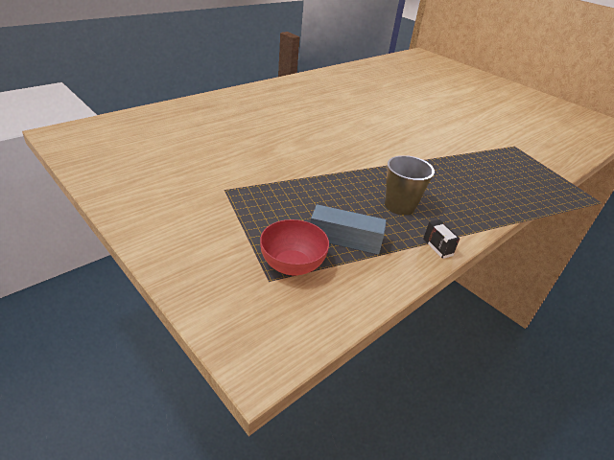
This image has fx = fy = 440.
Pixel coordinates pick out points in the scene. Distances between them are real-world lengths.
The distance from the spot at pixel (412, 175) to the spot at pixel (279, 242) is 28 cm.
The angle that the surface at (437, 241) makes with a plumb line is 0°.
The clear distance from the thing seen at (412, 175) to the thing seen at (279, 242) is 17 cm.
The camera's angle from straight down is 52°.
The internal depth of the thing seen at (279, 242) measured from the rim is 4 cm.
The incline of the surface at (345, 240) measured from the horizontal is 90°.
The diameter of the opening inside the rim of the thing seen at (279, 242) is 9 cm.
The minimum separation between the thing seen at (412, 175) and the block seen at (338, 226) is 8 cm.
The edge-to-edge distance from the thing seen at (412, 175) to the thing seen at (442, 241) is 6 cm.
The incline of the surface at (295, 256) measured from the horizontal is 1°.
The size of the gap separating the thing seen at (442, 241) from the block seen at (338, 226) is 7 cm.
